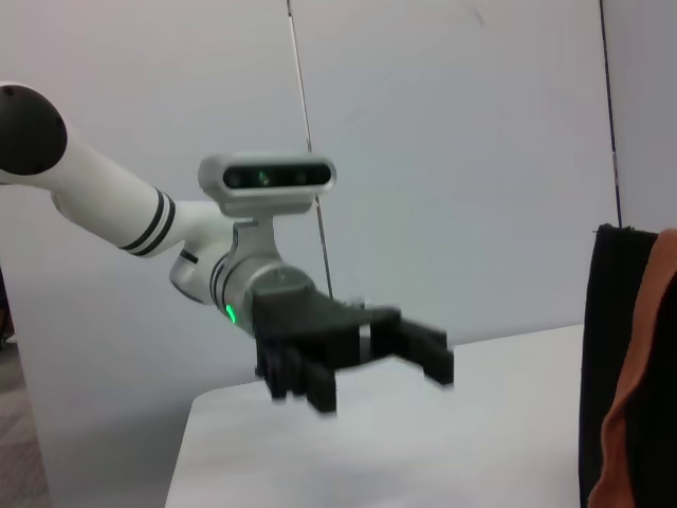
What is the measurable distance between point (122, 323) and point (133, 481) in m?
0.207

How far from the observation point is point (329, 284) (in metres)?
0.840

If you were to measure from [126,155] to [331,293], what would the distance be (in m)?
0.307

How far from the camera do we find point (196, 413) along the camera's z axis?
2.392ft

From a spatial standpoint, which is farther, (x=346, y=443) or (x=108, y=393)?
(x=108, y=393)

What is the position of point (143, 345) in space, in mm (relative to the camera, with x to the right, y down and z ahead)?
(-255, 113, 810)

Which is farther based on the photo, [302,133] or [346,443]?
[302,133]

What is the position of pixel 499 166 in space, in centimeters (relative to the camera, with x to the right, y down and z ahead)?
(20.3, -11.7, 84.6)

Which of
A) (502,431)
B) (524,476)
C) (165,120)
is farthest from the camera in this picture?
(165,120)

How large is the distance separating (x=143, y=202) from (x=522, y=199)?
52.4 cm

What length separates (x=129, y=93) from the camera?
0.774m

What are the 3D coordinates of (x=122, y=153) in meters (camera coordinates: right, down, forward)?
(-0.271, -0.123, 0.782)

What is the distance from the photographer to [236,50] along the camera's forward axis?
78.3cm

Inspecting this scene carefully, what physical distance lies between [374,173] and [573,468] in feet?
1.484

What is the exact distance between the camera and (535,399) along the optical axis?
2.074ft

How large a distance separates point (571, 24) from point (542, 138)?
14.7cm

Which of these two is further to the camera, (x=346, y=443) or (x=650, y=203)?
(x=650, y=203)

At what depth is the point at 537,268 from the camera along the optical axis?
34.23 inches

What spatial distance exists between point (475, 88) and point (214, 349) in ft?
1.560

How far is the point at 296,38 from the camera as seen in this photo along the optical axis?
31.29 inches

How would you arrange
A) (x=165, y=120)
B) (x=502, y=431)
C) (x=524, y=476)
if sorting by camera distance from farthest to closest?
1. (x=165, y=120)
2. (x=502, y=431)
3. (x=524, y=476)

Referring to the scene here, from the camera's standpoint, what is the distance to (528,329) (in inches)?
34.60

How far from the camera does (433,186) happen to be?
839mm
